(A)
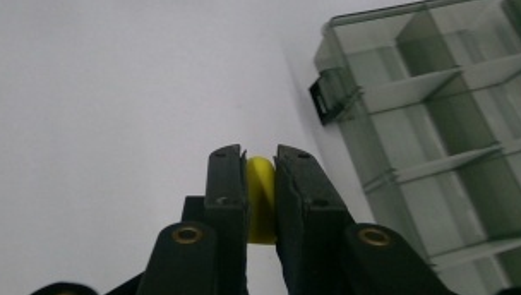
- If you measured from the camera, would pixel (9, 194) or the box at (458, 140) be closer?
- pixel (9, 194)
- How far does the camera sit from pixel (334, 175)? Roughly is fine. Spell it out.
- twenty-four centimetres
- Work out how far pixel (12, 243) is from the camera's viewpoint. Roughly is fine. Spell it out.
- twenty centimetres
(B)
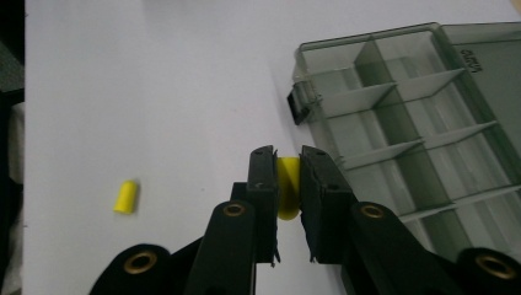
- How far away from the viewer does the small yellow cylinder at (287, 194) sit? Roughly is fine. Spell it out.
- nine centimetres
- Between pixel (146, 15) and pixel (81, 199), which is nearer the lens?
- pixel (81, 199)
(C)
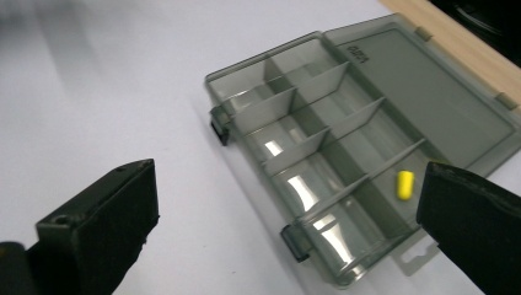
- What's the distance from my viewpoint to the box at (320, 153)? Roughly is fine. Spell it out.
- twenty-five centimetres
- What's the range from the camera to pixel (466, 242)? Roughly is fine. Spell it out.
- seven centimetres
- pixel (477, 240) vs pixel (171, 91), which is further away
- pixel (171, 91)
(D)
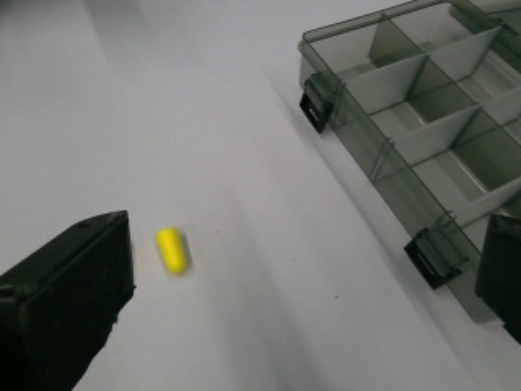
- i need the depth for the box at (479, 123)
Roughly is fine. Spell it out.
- twenty centimetres
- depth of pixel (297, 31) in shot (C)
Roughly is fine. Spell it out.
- thirty-two centimetres
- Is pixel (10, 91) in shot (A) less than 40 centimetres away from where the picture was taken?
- yes
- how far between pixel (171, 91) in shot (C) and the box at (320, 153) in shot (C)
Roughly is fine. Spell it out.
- sixteen centimetres
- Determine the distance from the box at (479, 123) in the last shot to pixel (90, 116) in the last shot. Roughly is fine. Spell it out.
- twenty-five centimetres
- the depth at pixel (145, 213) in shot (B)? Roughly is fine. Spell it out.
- twenty centimetres
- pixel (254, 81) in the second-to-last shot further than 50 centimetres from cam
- no
